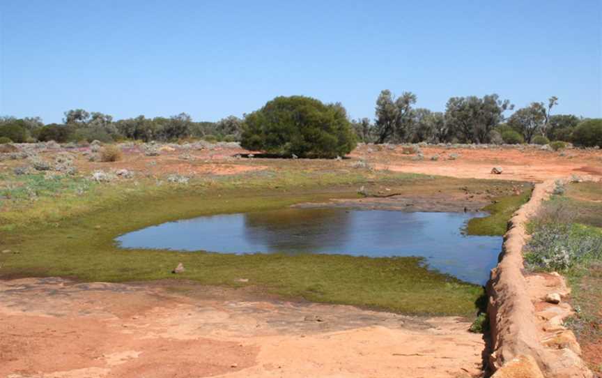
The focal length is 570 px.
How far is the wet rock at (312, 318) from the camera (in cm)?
980.5
